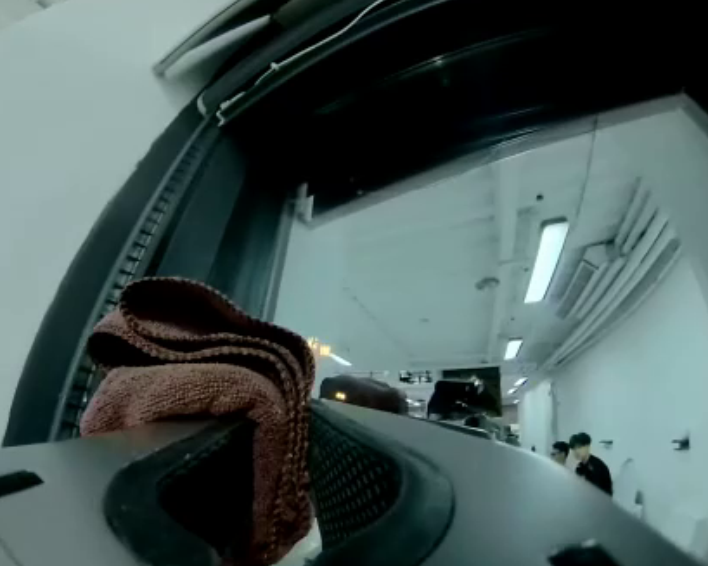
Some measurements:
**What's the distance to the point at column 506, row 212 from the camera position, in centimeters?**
173.1 centimeters

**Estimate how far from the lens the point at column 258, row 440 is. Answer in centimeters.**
8.7 centimeters

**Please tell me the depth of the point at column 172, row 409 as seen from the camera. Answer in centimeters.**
6.7 centimeters

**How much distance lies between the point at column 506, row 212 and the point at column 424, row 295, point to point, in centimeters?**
135.4 centimeters

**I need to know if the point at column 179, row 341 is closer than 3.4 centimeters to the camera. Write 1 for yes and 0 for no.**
0

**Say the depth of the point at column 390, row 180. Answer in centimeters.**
42.4 centimeters

